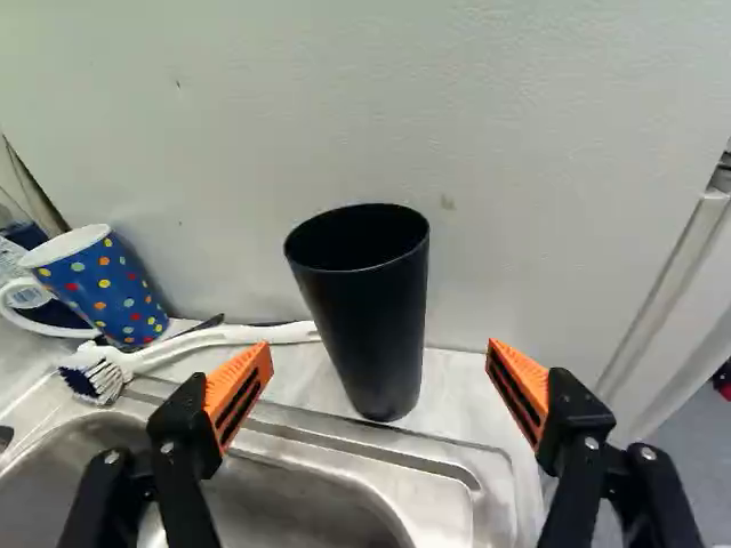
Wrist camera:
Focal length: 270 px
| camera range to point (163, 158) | 246 mm. |
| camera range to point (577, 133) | 161 mm. |
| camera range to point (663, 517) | 78 mm. |
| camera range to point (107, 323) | 316 mm. |
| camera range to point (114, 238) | 307 mm. |
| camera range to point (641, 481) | 91 mm. |
